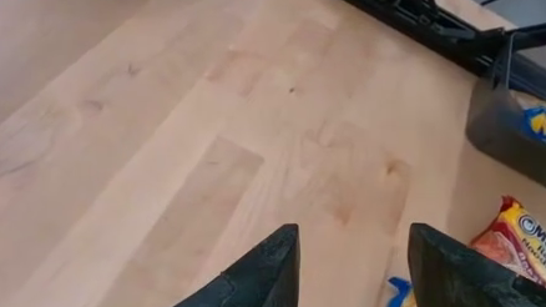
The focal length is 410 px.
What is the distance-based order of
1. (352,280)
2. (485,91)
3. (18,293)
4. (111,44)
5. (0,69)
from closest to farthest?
(18,293), (352,280), (0,69), (111,44), (485,91)

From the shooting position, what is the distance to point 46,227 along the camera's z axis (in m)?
0.30

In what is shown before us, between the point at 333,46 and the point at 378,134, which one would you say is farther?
the point at 333,46

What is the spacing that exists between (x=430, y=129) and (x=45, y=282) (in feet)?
1.26

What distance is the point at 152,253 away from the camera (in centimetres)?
30.2

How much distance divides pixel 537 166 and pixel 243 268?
464 millimetres

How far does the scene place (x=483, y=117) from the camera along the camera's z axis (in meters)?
0.43

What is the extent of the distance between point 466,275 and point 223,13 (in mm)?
436

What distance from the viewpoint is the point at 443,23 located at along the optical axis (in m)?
0.53

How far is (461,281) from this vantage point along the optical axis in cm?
6.9

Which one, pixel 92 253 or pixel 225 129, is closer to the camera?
pixel 92 253

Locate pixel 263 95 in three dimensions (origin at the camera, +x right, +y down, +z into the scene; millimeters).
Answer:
(-8, -57, 410)

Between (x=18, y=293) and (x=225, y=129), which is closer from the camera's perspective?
(x=18, y=293)

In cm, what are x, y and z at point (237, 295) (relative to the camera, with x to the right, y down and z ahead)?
(-0.6, 2.3, 6.7)

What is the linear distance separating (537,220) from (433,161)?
0.14 metres

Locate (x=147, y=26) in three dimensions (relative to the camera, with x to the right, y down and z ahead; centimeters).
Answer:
(-12.1, -12.4, 42.2)

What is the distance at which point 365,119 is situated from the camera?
42.7cm

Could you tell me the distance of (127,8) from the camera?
0.43 metres

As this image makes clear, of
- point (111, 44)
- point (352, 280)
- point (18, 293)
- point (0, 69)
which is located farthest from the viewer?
point (111, 44)

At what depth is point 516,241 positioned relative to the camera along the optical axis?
1.119ft

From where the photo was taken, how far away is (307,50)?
0.46m

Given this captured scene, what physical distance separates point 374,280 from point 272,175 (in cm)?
12.7
